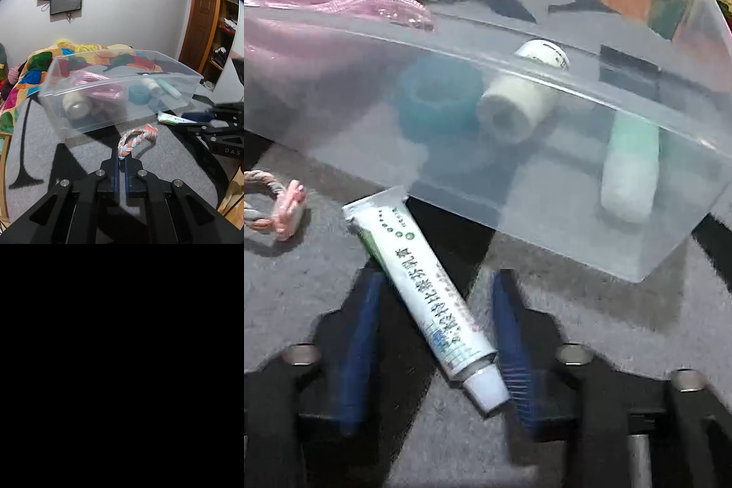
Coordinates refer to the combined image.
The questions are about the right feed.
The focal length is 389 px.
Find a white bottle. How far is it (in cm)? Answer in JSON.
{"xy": [522, 94], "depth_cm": 9.0}
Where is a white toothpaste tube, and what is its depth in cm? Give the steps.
Position in the image: (422, 279)
Opposite edges: (411, 314), (455, 286)
Apparent span = √((455 − 411)² + (314 − 286)²) = 52 px
Actual span ≈ 1.6 cm
Depth = focal length × actual span / apparent span = 389 × 1.6 / 52 = 12.0 cm
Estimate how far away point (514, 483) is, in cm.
8.4
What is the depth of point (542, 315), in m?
0.094
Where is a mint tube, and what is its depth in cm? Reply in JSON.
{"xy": [629, 172], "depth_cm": 9.2}
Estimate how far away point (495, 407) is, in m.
0.099
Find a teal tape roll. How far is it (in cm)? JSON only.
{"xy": [437, 97], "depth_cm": 10.4}
